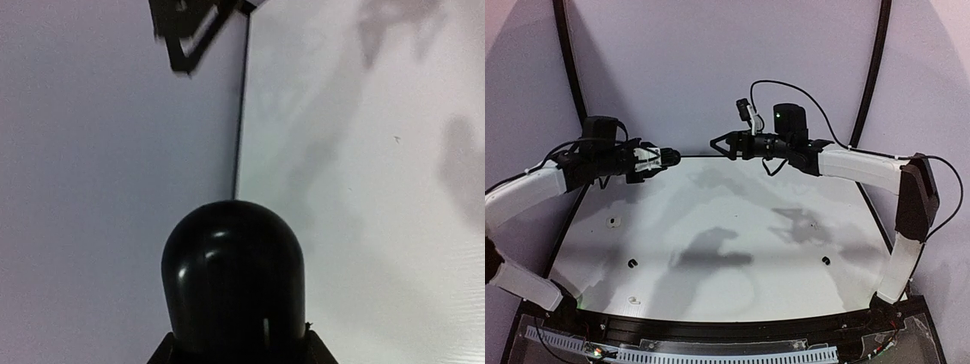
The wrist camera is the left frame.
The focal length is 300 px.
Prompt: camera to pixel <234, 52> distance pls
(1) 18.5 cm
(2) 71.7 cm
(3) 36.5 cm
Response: 2

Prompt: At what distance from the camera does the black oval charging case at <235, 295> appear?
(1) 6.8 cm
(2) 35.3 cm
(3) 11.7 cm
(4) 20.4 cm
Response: 1

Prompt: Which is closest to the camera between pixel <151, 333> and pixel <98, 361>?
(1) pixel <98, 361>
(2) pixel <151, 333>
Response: 1

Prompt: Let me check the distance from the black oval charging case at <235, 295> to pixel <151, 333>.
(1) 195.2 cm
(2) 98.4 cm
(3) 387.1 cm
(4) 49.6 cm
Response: 4

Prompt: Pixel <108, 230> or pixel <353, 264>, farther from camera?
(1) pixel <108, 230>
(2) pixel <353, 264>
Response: 1

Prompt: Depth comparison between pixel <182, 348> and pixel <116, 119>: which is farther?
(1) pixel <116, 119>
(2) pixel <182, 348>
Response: 1

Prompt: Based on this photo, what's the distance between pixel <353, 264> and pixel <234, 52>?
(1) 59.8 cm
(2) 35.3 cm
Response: 1

